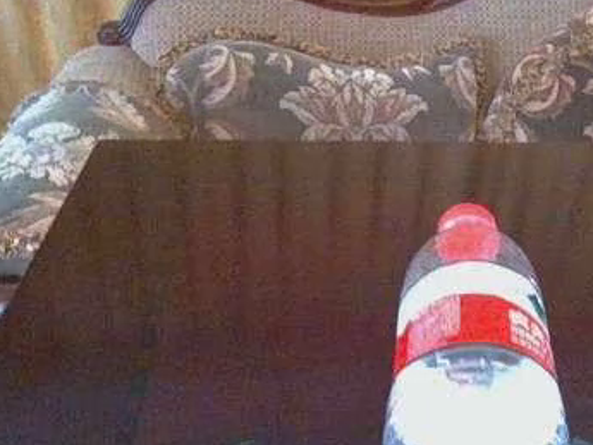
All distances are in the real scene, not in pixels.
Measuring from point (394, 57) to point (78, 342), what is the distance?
133.5cm

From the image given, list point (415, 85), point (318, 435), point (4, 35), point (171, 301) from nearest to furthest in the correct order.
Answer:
point (318, 435) < point (171, 301) < point (415, 85) < point (4, 35)

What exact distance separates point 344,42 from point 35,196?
2.892 feet

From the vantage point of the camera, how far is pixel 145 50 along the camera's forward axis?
1.592m

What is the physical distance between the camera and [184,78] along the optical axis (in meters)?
1.415

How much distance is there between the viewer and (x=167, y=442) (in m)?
0.276

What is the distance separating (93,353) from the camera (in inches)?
12.98

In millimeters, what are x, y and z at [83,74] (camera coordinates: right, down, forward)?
(-421, -291, 1456)

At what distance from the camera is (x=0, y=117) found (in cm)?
228.9

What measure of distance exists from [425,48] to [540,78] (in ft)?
0.898

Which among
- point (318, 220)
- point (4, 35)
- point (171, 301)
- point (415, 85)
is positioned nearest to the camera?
point (171, 301)

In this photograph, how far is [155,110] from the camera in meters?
1.378

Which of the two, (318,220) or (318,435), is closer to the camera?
(318,435)

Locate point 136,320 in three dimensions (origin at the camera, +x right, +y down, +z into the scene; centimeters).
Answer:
(-8.0, 5.0, 35.2)

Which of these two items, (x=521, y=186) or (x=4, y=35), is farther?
(x=4, y=35)

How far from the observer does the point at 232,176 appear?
503mm

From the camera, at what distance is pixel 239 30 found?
1485 mm

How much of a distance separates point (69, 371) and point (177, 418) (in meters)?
0.061

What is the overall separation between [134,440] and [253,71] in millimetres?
1202

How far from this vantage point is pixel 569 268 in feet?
1.304

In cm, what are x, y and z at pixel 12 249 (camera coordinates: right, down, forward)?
(-33.7, 3.6, 85.9)

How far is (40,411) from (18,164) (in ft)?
2.663

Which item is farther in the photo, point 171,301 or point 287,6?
point 287,6
